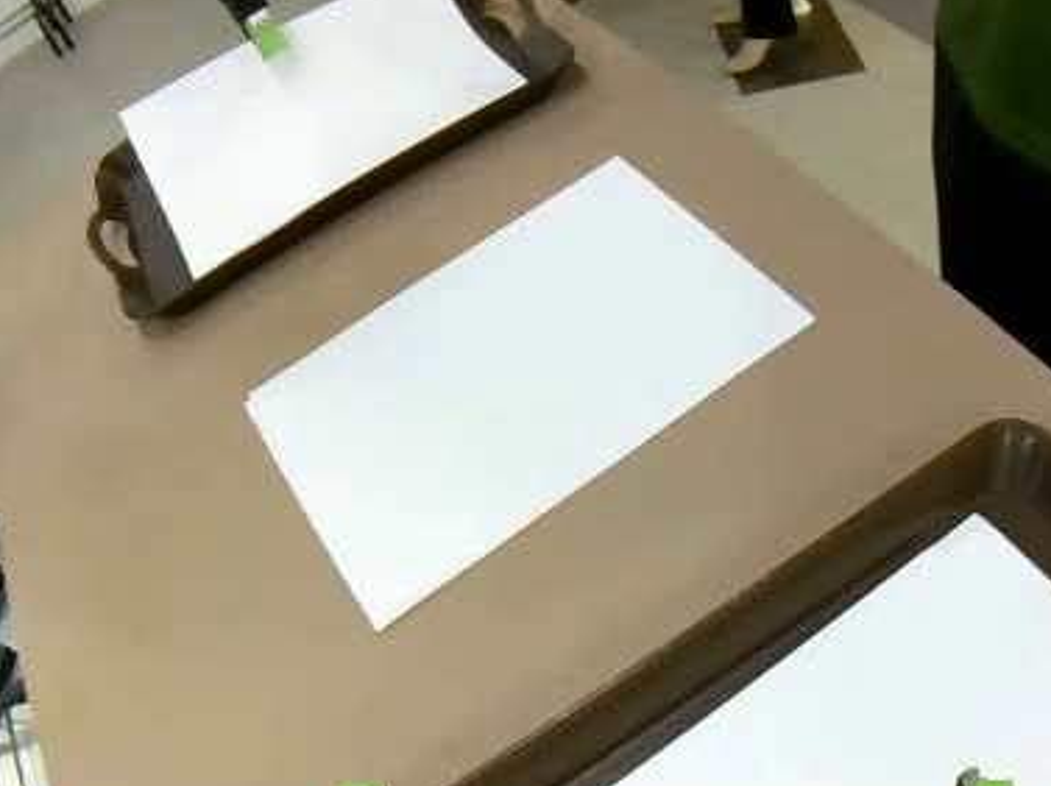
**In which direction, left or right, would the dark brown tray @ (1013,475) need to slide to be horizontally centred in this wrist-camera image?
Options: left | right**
left

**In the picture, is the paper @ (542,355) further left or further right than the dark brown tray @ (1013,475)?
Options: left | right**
left

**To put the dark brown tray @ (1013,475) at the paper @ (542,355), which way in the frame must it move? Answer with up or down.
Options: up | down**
up

